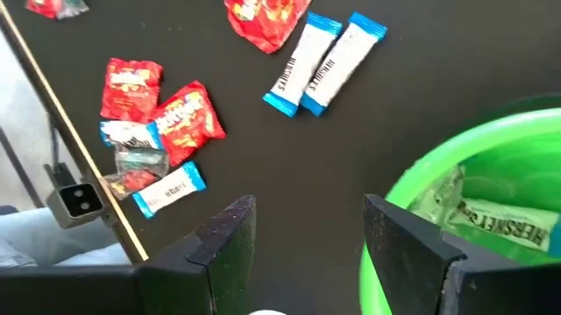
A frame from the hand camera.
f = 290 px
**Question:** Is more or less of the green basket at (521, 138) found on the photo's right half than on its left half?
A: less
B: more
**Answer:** B

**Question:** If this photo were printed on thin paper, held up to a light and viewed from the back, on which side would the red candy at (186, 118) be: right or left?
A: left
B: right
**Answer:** B

